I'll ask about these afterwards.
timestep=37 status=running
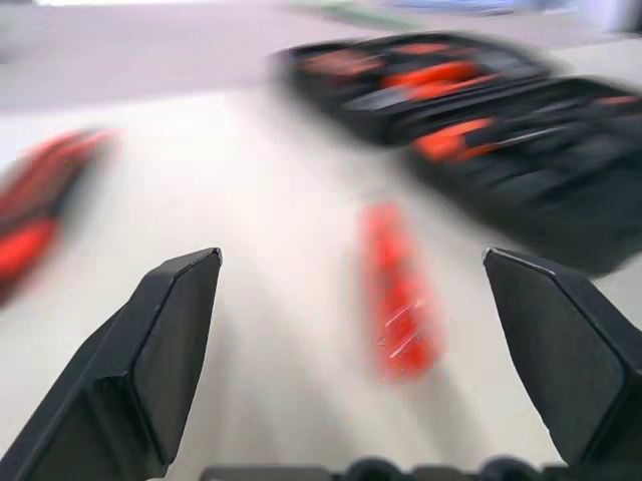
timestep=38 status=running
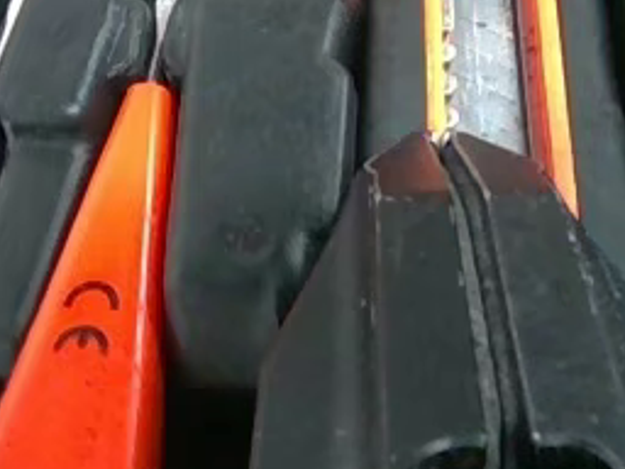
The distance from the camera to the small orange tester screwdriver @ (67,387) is 0.090 meters.
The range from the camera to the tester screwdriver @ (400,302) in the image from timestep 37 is 0.145 meters.
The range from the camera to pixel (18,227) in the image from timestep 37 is 0.154 meters.
